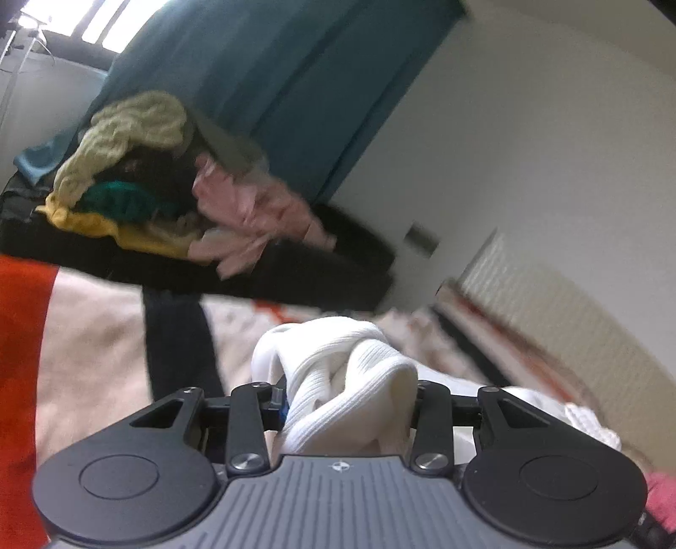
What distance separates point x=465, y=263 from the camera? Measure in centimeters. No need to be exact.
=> About 120cm from the camera.
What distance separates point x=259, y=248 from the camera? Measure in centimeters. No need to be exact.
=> About 95cm from the camera.
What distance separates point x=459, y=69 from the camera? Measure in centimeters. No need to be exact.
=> About 131cm from the camera.
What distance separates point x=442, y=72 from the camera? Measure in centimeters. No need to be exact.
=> About 137cm from the camera.
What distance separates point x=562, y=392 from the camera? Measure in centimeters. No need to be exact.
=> About 73cm from the camera.
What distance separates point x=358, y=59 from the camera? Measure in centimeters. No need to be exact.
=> About 135cm from the camera.
